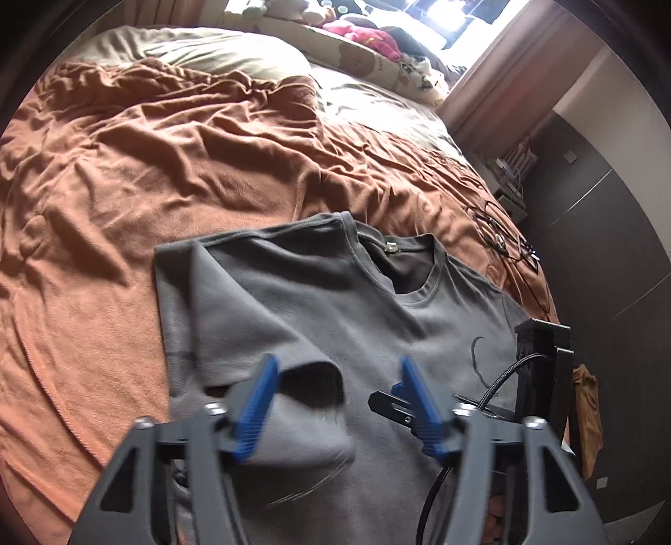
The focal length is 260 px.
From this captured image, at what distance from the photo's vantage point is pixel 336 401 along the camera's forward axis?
196 mm

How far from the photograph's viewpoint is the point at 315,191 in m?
0.329

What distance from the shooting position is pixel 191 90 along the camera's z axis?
1.059 feet

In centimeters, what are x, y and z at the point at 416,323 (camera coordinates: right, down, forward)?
(10.1, 4.2, 31.8)

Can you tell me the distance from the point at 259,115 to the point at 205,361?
1.411ft

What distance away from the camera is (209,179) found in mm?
270

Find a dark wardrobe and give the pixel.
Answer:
[608, 252]

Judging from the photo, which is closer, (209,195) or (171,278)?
(171,278)

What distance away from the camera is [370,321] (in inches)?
11.62

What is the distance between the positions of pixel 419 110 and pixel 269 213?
111.0 centimetres

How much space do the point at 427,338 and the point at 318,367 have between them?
0.182 metres

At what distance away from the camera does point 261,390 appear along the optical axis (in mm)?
85

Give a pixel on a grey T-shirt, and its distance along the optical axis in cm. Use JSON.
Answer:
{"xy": [336, 302], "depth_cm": 28.6}

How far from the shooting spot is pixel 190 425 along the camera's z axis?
0.203ft

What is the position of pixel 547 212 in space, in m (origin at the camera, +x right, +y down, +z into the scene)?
(1.386, -0.512, 1.226)

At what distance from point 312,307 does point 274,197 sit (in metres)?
0.152

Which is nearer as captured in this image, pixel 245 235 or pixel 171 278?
pixel 171 278

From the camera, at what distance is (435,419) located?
0.070m

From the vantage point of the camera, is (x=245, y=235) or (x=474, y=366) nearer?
(x=245, y=235)

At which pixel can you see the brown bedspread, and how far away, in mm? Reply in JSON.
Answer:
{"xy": [147, 168], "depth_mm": 228}
